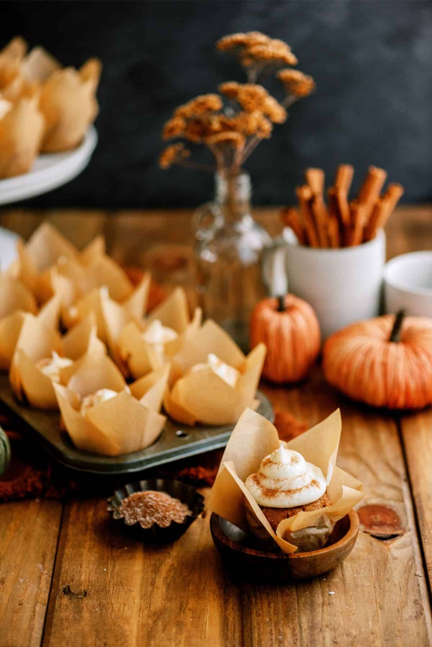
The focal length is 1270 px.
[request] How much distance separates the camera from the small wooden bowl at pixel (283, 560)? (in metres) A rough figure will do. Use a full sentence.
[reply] The depth of the small wooden bowl at pixel (283, 560) is 0.85 m.
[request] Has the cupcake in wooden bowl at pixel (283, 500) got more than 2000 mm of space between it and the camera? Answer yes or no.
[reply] No
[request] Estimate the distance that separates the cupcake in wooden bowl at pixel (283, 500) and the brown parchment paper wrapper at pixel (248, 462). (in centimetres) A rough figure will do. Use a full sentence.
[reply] In the real scene, the cupcake in wooden bowl at pixel (283, 500) and the brown parchment paper wrapper at pixel (248, 462) are separated by 5 cm, point to point.
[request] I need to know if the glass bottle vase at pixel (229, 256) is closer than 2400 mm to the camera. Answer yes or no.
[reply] Yes
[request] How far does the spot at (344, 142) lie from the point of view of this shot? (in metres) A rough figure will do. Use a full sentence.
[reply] The camera sees the spot at (344, 142) at a depth of 1.62 m.
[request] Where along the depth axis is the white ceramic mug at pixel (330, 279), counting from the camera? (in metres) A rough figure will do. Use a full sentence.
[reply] The z-distance from the camera to the white ceramic mug at pixel (330, 279) is 1.16 m.
